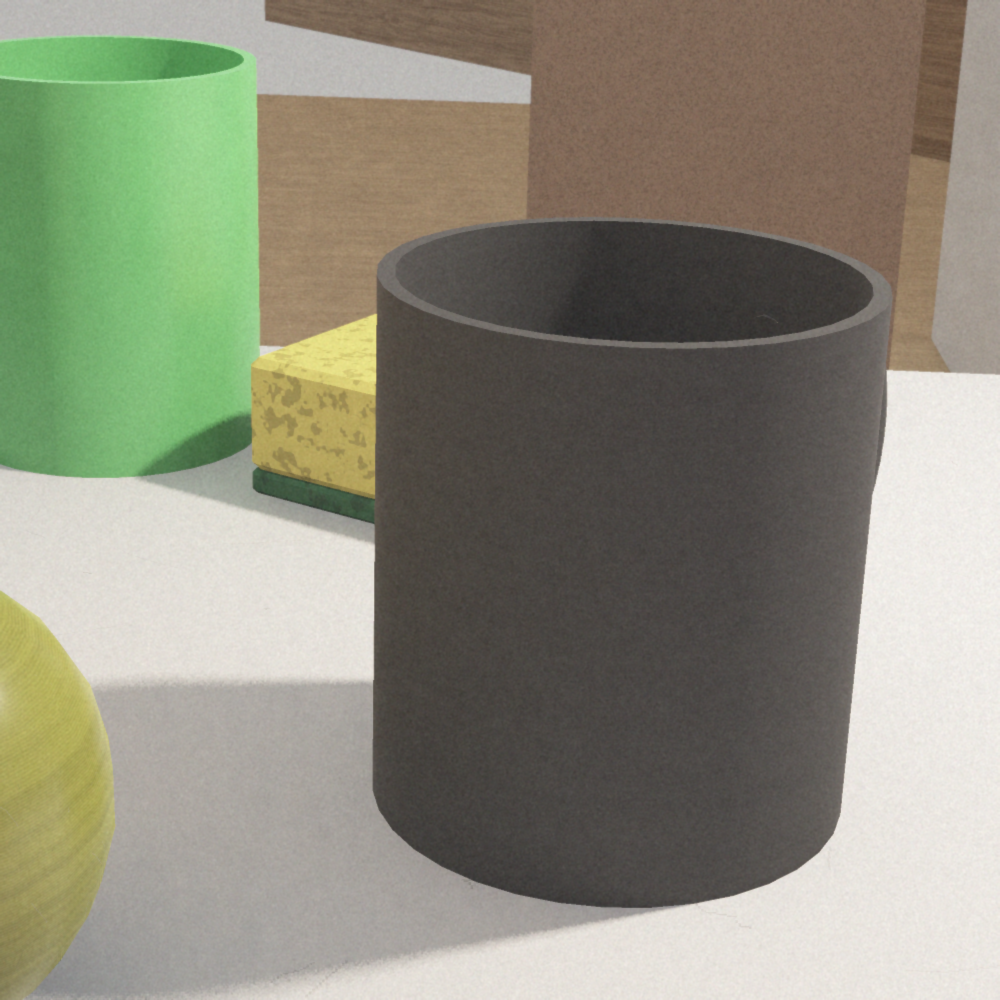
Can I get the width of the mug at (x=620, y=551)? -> 82 mm.
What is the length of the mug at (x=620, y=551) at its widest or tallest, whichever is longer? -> 126 mm.
